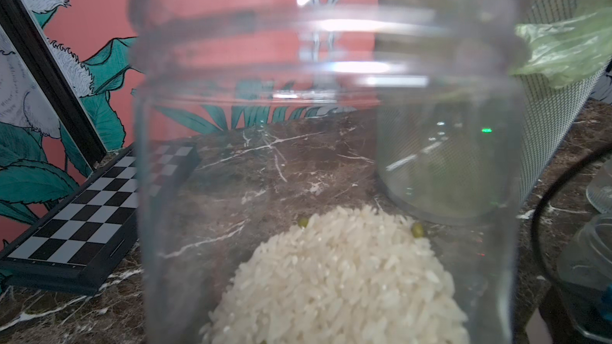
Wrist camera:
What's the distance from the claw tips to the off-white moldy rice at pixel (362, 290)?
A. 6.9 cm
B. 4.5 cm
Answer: B. 4.5 cm
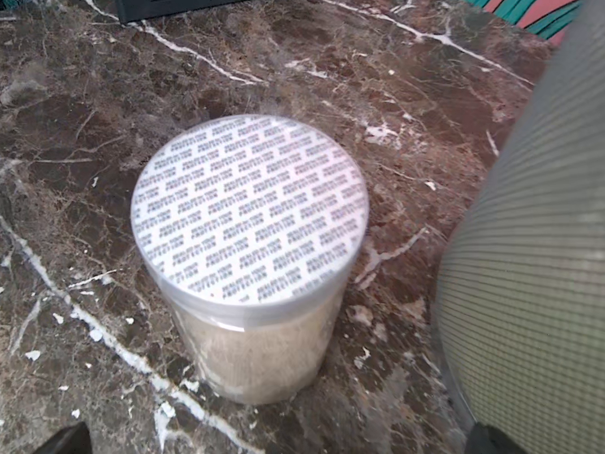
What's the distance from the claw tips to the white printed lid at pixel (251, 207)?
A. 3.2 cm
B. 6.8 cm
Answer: B. 6.8 cm
